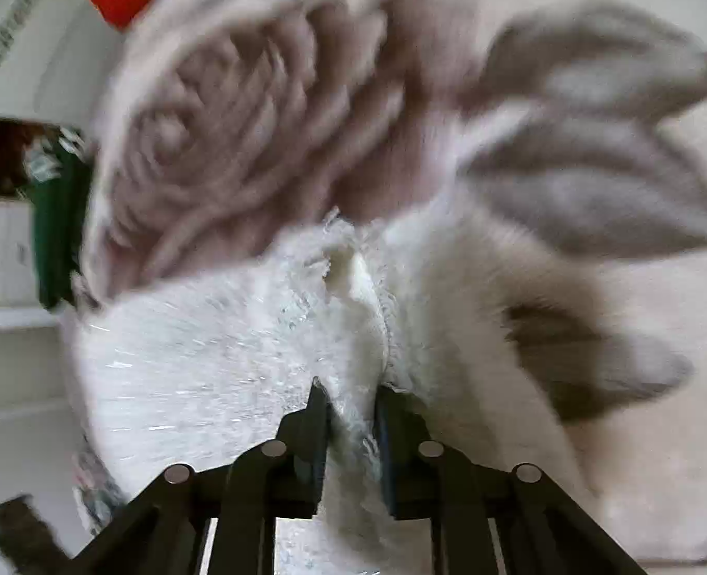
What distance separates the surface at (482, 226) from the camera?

It's about 15.4 centimeters away.

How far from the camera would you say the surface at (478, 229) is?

Roughly 15.5 centimeters.

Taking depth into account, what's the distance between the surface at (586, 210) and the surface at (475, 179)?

My estimate is 6.3 centimeters.

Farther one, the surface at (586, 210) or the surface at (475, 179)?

The surface at (475, 179) is further.

